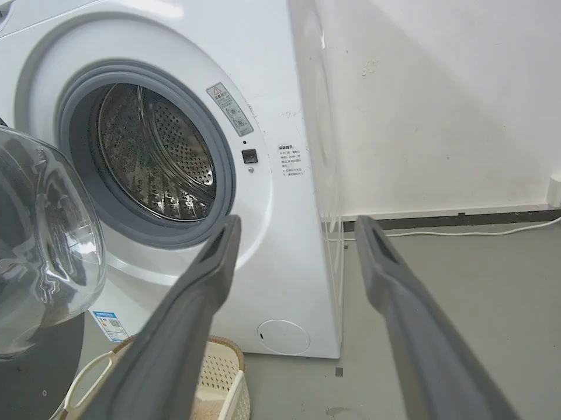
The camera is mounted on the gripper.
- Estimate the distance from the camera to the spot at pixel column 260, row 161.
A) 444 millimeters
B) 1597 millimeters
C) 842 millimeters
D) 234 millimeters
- A
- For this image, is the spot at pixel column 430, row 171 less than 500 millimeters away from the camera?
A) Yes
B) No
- B
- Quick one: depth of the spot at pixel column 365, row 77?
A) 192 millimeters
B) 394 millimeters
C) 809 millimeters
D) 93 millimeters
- C
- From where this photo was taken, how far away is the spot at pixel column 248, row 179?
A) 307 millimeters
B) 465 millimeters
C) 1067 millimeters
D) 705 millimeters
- B
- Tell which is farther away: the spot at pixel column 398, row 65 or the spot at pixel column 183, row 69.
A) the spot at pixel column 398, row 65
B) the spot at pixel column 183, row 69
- A
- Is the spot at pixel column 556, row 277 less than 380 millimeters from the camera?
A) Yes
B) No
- B
